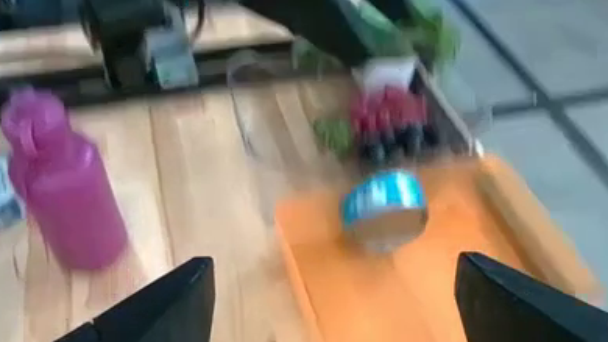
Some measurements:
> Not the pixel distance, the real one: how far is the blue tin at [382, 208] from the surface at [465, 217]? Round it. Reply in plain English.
Around 0.14 metres.
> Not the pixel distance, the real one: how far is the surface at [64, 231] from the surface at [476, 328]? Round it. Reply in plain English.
Around 0.42 metres.
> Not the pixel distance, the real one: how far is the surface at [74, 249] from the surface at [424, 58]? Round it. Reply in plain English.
Around 0.46 metres.
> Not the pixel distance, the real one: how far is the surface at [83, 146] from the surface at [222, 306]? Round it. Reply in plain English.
Around 0.19 metres.
